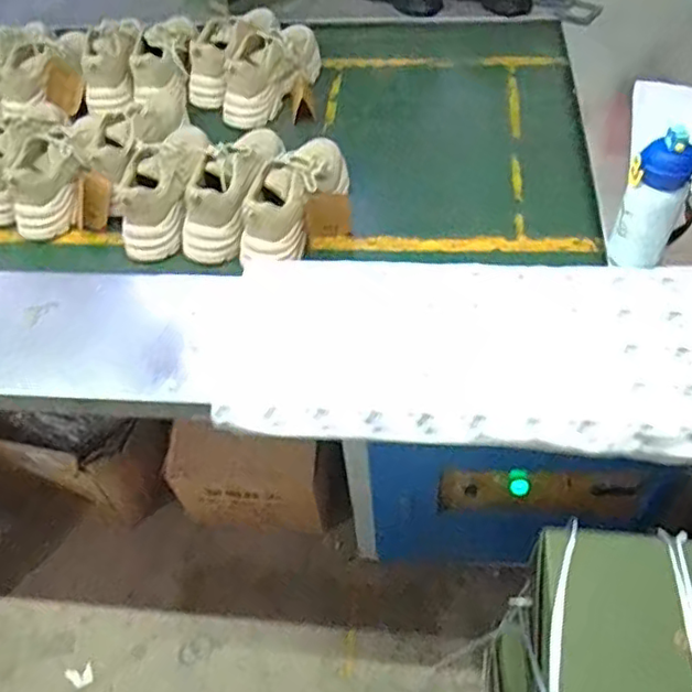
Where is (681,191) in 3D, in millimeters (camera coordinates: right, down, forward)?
(463, -213, 933)

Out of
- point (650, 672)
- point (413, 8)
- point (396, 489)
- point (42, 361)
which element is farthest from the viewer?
point (413, 8)

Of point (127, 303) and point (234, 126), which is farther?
point (234, 126)

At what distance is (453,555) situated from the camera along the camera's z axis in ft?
4.705

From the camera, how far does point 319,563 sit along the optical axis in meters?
1.509

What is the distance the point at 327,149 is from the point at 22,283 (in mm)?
575

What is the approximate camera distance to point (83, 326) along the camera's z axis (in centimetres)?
107.2

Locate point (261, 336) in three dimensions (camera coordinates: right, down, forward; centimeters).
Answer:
(-12.5, -1.4, 100.3)

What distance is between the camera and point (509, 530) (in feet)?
4.601

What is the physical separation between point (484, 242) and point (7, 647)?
4.337 feet

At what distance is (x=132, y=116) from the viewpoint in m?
1.246

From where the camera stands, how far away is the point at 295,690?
1377 mm

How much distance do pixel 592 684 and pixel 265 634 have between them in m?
0.808

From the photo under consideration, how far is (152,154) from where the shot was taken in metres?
1.211

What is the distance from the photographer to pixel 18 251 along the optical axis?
1.278m

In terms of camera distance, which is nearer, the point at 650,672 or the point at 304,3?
the point at 650,672

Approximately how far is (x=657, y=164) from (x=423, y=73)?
740 mm

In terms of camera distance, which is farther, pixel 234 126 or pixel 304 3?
pixel 304 3

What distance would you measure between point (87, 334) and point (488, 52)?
1.077 metres

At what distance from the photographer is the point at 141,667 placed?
142.5 centimetres

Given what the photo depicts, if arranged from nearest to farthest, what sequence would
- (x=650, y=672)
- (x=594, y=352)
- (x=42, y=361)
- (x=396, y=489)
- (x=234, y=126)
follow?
1. (x=650, y=672)
2. (x=594, y=352)
3. (x=42, y=361)
4. (x=396, y=489)
5. (x=234, y=126)

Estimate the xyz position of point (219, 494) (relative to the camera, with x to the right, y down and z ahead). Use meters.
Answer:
(-0.268, 0.315, 1.438)

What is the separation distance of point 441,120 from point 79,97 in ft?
2.547
